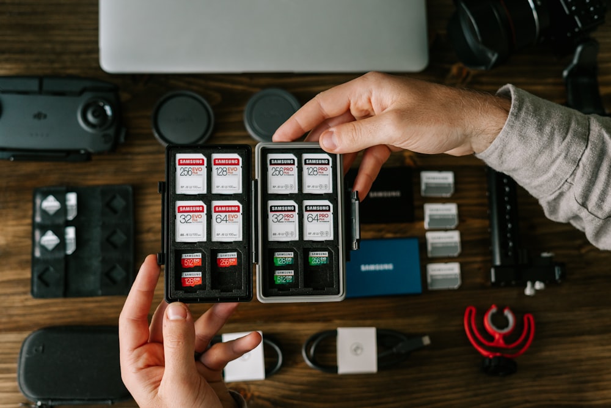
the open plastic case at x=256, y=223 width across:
16 centimeters
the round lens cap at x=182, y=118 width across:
6 centimeters
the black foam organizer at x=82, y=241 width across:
10 centimeters
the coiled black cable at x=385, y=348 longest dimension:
13 centimeters
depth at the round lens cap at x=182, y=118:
67 centimeters
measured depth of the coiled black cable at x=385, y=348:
67 centimeters
